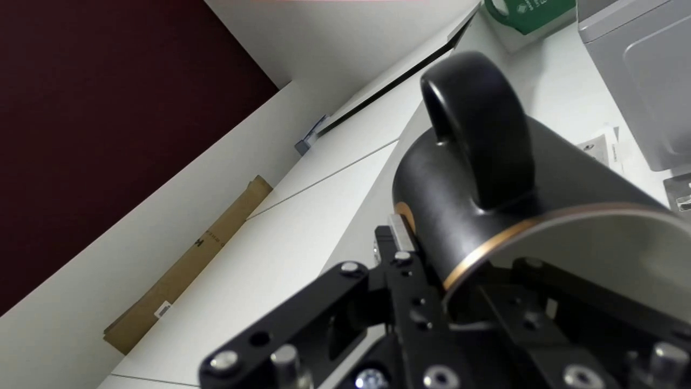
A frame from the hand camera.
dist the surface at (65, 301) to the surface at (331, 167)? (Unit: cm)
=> 80.5
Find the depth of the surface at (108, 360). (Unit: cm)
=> 106.9
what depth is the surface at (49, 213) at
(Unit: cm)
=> 117.8
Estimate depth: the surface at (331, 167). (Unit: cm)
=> 100.1
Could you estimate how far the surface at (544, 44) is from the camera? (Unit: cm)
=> 130.0
